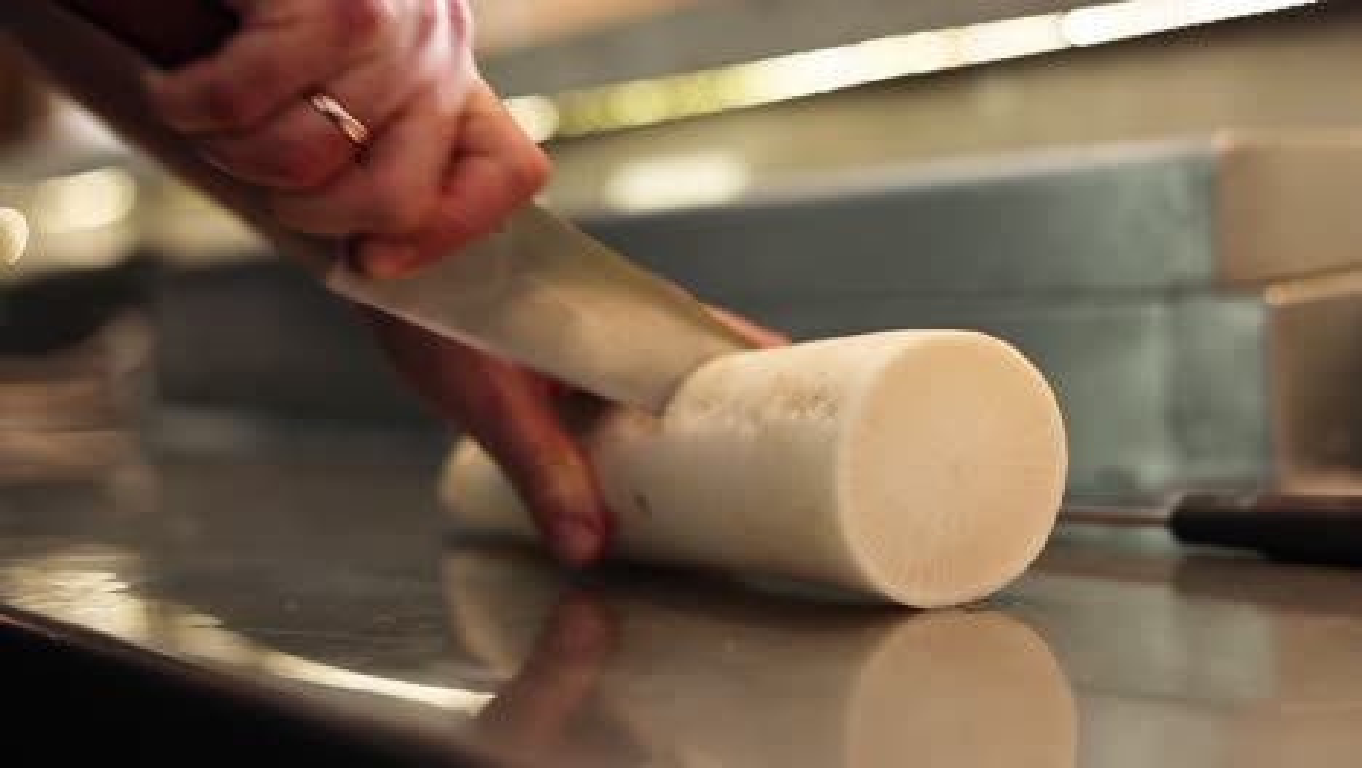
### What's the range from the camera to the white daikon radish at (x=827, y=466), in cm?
87.2 centimetres

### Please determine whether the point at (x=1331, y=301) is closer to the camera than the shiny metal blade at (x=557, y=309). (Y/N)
N

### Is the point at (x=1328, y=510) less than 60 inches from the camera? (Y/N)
Y

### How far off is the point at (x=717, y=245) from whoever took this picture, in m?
1.357 metres

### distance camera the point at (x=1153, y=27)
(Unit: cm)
137.4 centimetres

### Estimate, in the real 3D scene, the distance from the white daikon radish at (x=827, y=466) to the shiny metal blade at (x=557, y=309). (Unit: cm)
12.8 centimetres

